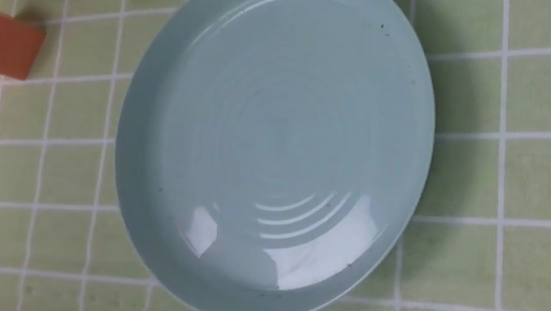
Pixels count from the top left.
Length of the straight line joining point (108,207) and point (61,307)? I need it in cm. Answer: 6.3 centimeters
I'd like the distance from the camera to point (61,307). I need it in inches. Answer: 18.0 inches, roughly.
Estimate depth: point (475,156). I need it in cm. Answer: The depth is 33.8 centimeters.
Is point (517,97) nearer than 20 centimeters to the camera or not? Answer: Nope.
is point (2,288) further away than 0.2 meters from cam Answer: Yep.
